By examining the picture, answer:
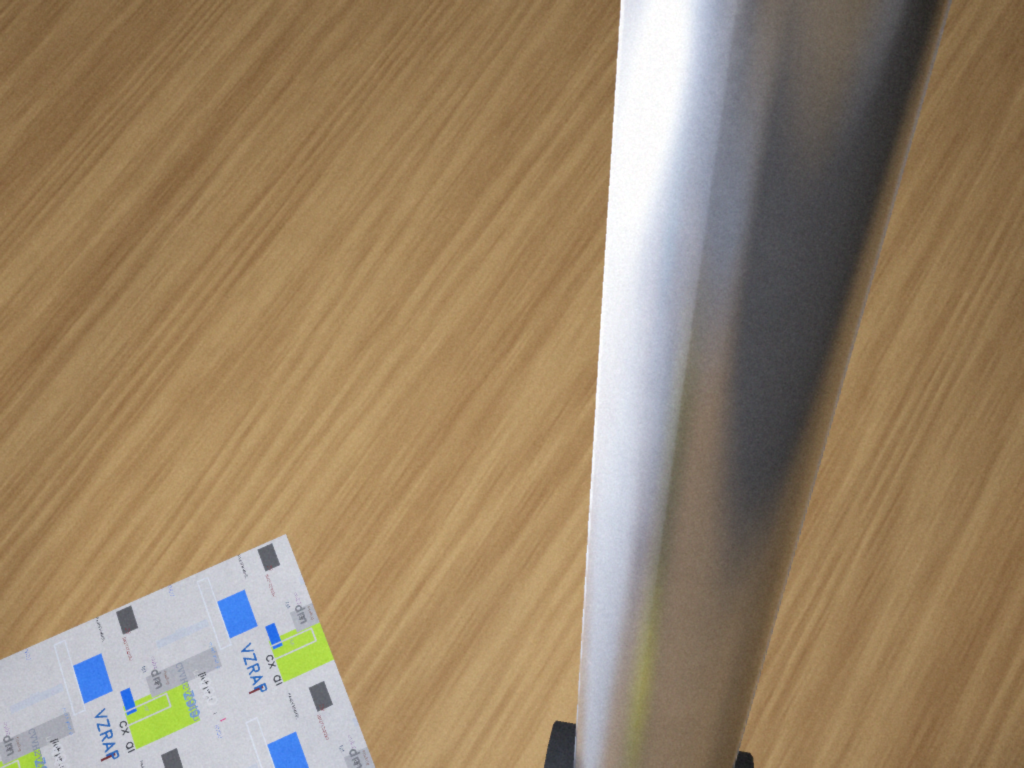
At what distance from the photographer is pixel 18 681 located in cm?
61.3

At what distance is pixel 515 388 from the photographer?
658mm

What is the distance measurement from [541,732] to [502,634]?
50 millimetres

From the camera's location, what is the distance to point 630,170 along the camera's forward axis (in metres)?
0.205

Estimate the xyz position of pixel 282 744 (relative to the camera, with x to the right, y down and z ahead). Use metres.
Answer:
(-0.109, 0.172, 0.593)

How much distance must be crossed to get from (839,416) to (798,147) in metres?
0.476

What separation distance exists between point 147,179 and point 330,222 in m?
0.115

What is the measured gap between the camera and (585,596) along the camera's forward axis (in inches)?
12.69

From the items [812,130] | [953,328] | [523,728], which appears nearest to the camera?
[812,130]

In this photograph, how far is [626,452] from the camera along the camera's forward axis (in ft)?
0.825

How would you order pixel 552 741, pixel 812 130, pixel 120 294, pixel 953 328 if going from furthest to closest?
pixel 120 294 > pixel 953 328 > pixel 552 741 > pixel 812 130

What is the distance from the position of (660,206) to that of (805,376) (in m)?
0.046

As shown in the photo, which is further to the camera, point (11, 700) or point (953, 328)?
point (953, 328)

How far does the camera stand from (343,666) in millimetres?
606

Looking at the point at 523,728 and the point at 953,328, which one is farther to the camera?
the point at 953,328

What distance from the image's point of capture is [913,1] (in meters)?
0.170

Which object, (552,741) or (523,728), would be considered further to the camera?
(523,728)

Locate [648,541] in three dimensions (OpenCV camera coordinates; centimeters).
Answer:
(2.9, 3.4, 26.7)

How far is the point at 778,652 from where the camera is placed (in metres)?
0.594

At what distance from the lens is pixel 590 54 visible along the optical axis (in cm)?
73.9

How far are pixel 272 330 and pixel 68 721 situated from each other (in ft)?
0.736

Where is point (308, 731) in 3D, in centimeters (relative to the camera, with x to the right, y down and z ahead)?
(-9.7, 16.6, 59.4)

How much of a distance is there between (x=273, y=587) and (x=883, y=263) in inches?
14.34
